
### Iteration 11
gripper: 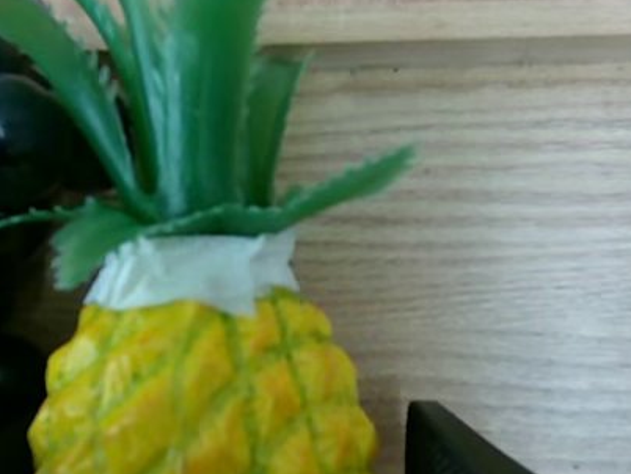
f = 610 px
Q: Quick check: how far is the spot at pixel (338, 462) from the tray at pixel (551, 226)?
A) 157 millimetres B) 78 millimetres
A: B

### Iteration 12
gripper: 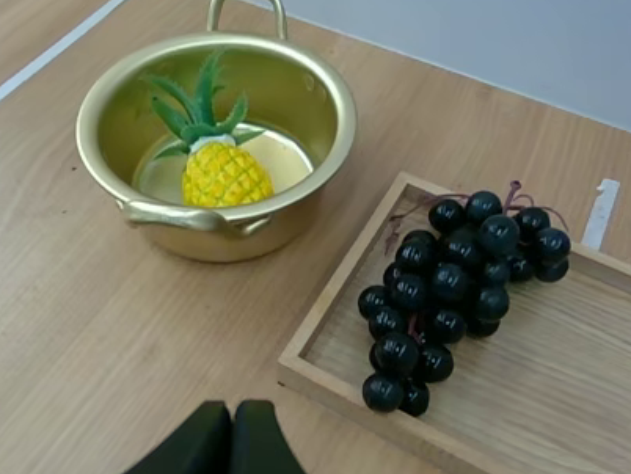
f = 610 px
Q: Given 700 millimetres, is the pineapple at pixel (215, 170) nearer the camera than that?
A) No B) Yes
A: B
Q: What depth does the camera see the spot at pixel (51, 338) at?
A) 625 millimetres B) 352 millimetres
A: B
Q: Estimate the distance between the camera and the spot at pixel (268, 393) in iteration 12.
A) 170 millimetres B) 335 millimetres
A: B
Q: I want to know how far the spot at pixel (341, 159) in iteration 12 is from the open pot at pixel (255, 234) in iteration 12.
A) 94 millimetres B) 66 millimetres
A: B

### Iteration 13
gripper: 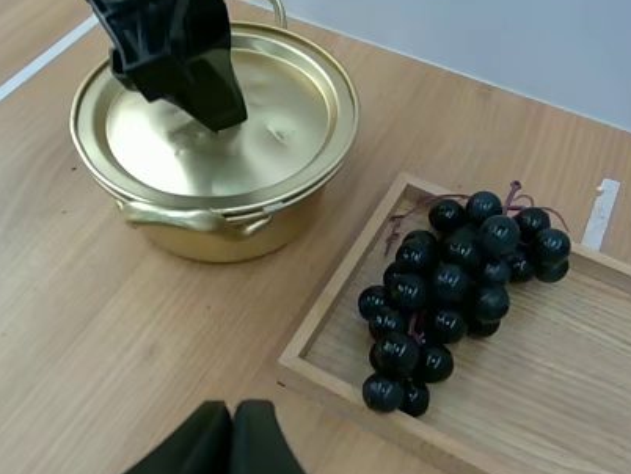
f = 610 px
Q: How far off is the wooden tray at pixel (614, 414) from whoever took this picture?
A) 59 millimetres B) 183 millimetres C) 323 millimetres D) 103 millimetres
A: C
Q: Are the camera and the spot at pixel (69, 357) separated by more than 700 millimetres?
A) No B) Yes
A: A
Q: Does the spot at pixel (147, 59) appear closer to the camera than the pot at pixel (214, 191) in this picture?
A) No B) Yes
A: B
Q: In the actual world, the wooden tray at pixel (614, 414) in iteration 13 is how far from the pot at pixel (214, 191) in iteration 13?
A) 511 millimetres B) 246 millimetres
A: B
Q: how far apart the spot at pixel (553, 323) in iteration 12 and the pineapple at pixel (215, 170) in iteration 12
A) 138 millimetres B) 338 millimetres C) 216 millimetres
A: C
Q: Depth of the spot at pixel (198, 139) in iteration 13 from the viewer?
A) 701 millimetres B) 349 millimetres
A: B
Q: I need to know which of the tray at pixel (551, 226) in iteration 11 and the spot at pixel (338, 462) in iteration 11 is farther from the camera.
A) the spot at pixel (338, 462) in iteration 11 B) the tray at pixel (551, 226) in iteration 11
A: B
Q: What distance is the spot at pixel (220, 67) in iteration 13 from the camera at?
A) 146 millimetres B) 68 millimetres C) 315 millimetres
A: C
